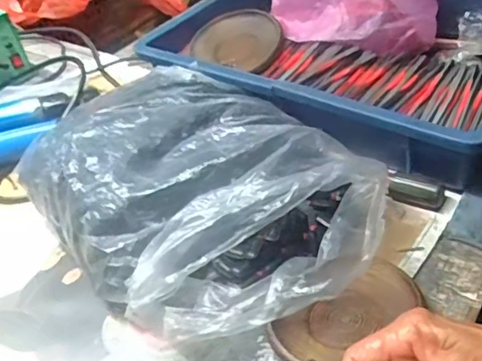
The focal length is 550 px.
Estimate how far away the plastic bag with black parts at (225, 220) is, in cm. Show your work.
Opposite edges: (17, 178), (388, 178)
True size ≈ 33.6 cm
Apparent size = 388 − 17 = 371 px
Depth = focal length × true size ÷ apparent size = 550 × 33.6 ÷ 371 = 49.8 cm
